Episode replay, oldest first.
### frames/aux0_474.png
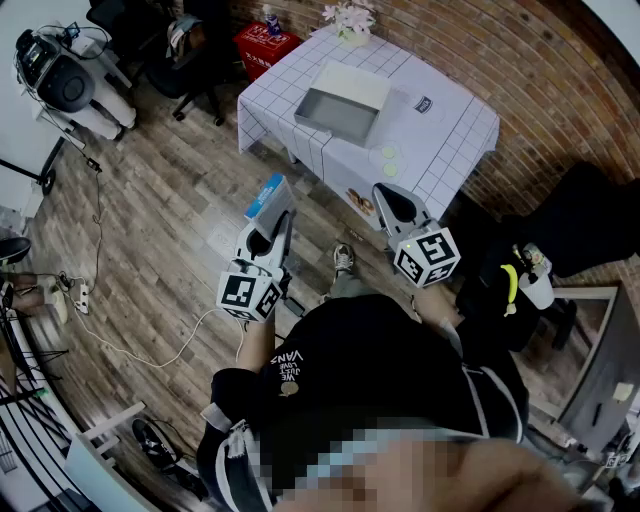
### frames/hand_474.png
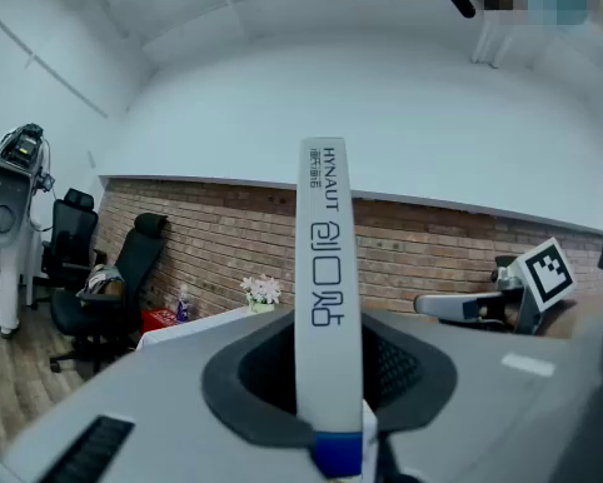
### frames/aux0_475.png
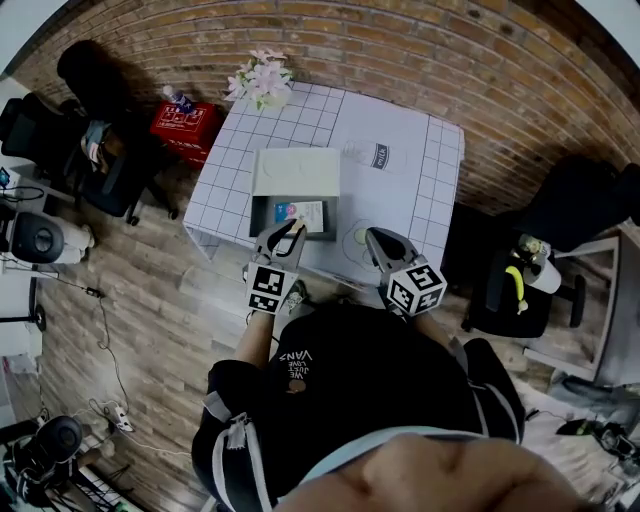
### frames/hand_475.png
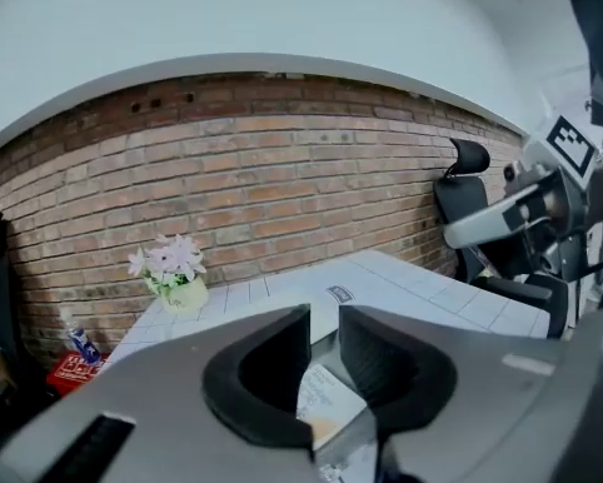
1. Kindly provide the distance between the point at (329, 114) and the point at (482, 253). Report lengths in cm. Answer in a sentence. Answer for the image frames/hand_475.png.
As the crow flies, the point at (329, 114) to the point at (482, 253) is 67.0 cm.
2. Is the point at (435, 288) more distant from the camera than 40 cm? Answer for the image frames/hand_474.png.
yes
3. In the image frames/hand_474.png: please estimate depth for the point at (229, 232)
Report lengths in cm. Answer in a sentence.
Relative to the camera, the point at (229, 232) sits at a depth of 115.1 cm.
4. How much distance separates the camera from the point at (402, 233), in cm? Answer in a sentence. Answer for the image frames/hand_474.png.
From where the picture was taken, the point at (402, 233) is about 90.9 cm away.
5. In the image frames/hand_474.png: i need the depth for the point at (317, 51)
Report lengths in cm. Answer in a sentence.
From where the picture was taken, the point at (317, 51) is about 105.7 cm away.
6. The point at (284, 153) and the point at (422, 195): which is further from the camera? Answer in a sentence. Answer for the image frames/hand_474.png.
In terms of distance to the camera, between the point at (284, 153) and the point at (422, 195) the larger belongs to the point at (284, 153).
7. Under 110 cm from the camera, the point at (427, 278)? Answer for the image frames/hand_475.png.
yes
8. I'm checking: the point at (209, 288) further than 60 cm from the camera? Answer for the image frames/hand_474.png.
yes
